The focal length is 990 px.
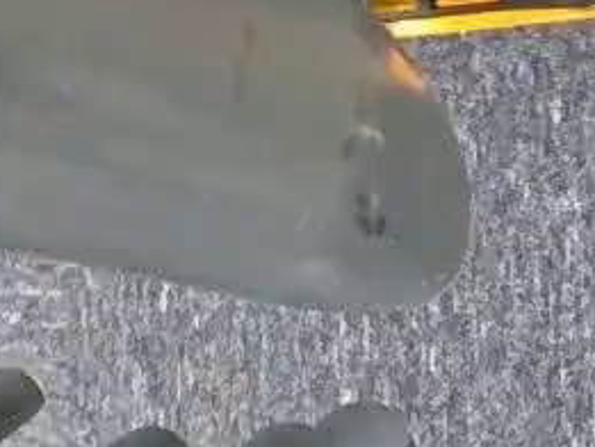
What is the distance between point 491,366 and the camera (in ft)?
2.012

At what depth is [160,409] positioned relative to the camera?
69.4 cm

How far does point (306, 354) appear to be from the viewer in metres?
0.656

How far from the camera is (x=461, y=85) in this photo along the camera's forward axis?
2.057 feet

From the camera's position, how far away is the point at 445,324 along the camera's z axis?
62.4cm

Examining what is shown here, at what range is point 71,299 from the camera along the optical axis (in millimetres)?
727
